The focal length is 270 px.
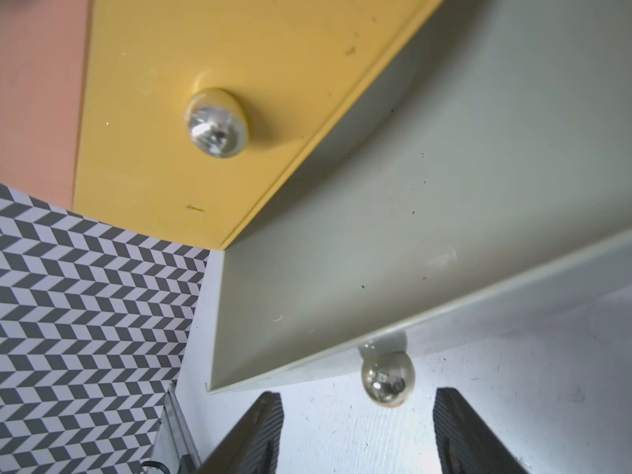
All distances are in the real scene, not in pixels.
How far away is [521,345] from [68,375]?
699 mm

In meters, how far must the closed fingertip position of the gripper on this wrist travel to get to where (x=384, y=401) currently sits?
0.019

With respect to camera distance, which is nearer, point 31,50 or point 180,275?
point 31,50

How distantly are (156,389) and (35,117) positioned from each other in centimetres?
65.0

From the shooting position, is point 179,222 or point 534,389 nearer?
point 534,389

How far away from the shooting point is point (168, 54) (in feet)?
0.268

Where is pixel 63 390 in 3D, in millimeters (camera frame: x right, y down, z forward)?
(-455, 260, 511)

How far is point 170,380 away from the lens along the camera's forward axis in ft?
1.988

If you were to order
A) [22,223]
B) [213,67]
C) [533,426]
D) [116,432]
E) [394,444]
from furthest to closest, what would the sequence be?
[116,432] > [22,223] > [394,444] > [533,426] > [213,67]

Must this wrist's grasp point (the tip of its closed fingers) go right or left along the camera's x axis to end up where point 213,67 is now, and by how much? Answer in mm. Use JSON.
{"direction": "left", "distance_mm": 43}

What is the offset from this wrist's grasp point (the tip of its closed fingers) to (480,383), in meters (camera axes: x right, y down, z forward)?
(0.070, 0.014, 0.032)

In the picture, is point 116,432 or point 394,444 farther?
point 116,432

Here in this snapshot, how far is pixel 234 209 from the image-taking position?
0.145 metres

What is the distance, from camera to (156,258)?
567 millimetres

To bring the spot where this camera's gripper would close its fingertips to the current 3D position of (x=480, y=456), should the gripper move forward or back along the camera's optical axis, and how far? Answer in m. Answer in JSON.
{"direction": "back", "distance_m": 0.035}

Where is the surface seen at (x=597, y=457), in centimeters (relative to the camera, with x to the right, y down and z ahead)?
(10.7, 7.8, 8.9)

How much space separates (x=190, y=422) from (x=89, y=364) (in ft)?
0.836

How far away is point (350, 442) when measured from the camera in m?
0.174

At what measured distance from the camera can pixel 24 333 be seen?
1.556 feet

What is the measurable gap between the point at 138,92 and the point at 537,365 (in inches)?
7.25

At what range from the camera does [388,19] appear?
71 millimetres

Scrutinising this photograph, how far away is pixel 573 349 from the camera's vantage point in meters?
0.101

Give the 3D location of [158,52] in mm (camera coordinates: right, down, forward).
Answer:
(-45, -49, 81)

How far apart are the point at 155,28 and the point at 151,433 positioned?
2.518 ft

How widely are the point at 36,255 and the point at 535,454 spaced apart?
663 millimetres

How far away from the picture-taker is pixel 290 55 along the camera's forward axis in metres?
0.079

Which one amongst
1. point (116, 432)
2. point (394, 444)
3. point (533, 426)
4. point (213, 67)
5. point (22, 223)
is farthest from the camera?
point (116, 432)
